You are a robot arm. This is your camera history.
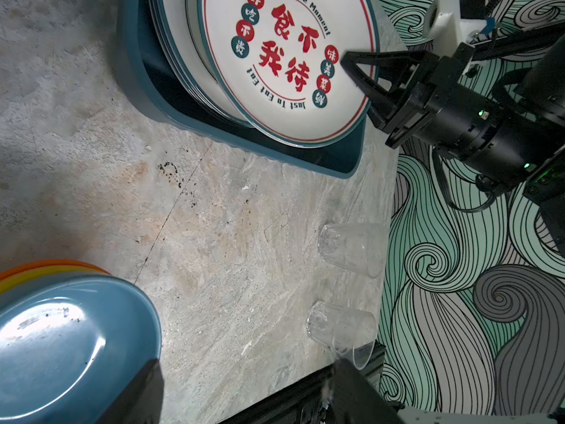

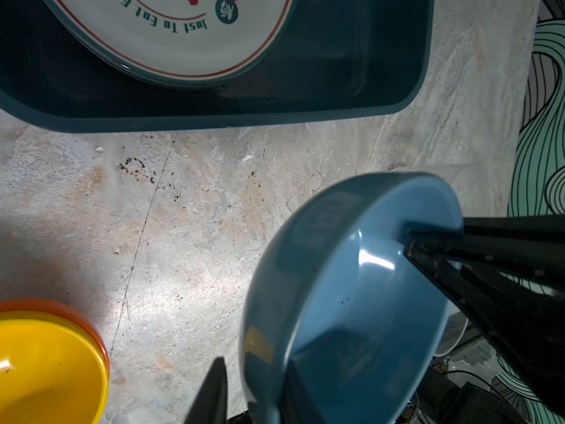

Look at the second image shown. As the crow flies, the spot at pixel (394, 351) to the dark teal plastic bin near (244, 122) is 6.3 inches.
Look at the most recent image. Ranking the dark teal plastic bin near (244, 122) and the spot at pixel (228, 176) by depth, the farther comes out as the spot at pixel (228, 176).
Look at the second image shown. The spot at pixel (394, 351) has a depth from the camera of 6.4 inches.
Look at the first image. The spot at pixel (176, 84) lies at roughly 10.3 inches from the camera.
